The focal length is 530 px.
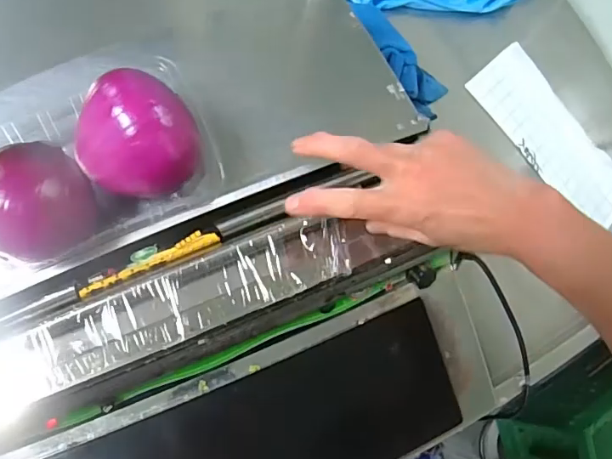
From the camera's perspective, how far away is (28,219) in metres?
0.284

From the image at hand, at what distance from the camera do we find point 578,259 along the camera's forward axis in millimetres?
317

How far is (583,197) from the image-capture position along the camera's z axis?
66.5cm

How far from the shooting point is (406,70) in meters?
0.579

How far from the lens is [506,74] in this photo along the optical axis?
0.687 meters

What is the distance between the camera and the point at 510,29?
0.758 m

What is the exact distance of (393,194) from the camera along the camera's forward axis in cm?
33.8

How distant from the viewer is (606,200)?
668mm

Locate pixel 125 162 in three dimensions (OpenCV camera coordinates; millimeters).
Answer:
(-109, -43, 307)

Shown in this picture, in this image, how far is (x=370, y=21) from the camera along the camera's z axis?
0.597m
